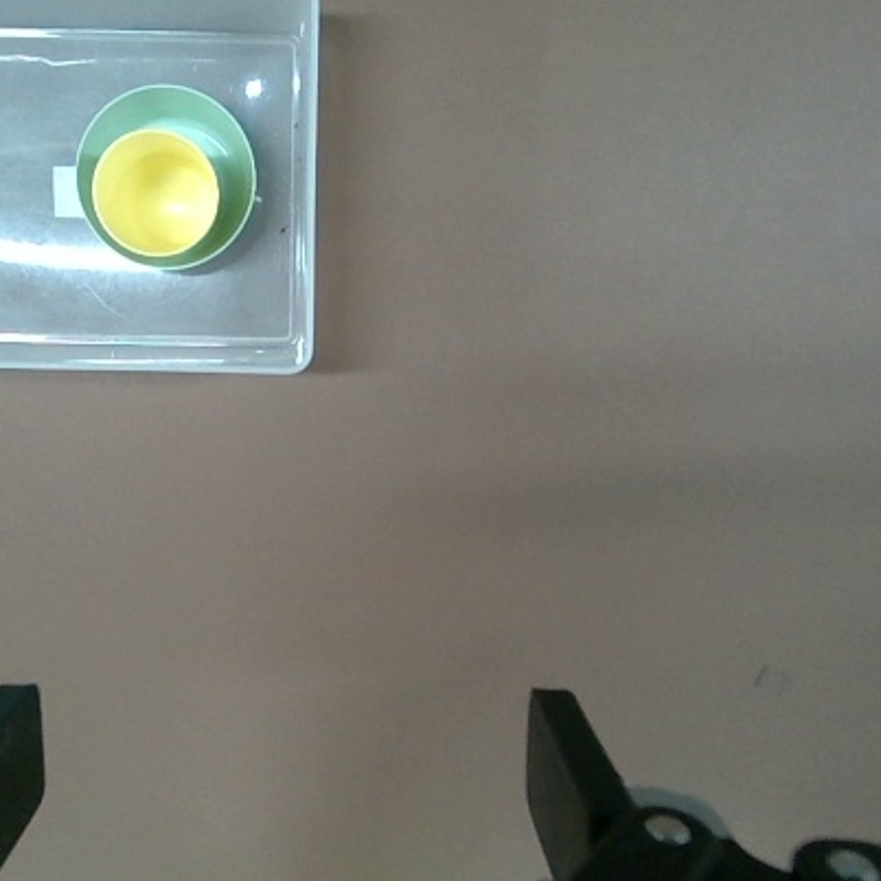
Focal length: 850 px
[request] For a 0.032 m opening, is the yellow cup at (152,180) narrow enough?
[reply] no
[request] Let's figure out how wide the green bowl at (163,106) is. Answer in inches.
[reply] ~4.8 in
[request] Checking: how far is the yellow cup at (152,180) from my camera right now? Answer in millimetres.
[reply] ~541 mm
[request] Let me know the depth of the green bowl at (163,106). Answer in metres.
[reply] ~0.563 m
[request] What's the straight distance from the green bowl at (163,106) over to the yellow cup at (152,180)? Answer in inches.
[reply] ~2.4 in
